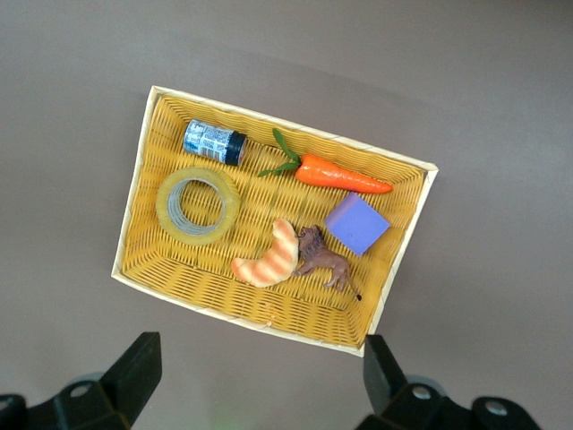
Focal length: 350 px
### Which would need the smaller protective sleeve, the tape @ (195, 235) or the yellow basket @ (193, 278)?
the tape

### If I tell you to grab whichever is farther right in the image, which do you take, the tape @ (195, 235) or the purple block @ (354, 223)?
the purple block

### If the camera were level and pointing due south, would the yellow basket @ (193, 278) be toward the east or west?
east

### Is it a mistake to try to cover the purple block @ (354, 223) with a cloth cut exactly to the outline of the yellow basket @ (193, 278)?
no

### Suppose the frame gets spun around a half turn. Would the purple block @ (354, 223) then be to the right or left of the tape @ (195, 235)?
left

### Suppose the image is mirrored so that its left and right trade places. Is the yellow basket @ (193, 278) then on the right or left side?
right

